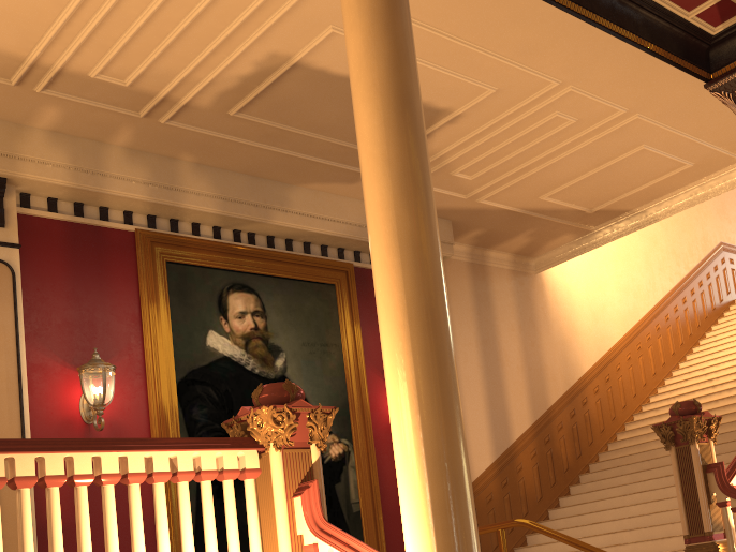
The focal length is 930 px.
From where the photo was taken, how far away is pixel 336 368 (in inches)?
405

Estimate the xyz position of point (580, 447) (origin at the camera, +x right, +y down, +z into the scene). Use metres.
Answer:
(3.02, 2.39, 12.78)

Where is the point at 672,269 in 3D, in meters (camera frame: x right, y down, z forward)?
(5.21, -0.16, 15.74)

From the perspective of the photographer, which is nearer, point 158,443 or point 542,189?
point 158,443

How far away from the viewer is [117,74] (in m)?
8.04

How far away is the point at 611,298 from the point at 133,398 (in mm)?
8116

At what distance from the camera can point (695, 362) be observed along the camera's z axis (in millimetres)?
14743

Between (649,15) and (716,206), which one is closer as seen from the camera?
(649,15)

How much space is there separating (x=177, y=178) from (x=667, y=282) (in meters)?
9.22

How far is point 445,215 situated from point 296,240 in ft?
6.40

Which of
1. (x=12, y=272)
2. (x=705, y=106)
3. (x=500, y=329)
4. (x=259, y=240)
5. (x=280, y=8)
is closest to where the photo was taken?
(x=280, y=8)

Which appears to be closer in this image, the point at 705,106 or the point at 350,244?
the point at 705,106

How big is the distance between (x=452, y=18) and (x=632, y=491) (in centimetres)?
648

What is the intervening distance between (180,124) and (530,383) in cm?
601

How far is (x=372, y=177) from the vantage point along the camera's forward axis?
4.72m

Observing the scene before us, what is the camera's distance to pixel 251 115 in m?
8.81

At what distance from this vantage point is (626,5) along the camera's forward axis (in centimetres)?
731

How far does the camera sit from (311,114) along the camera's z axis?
29.1 ft

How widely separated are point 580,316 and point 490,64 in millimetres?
6260

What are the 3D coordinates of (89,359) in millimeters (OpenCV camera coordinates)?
(-2428, 768, 8690)

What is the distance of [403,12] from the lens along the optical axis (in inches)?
197

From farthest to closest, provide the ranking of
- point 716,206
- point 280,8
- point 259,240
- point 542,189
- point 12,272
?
point 716,206 → point 542,189 → point 259,240 → point 12,272 → point 280,8

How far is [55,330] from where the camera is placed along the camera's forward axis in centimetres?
860
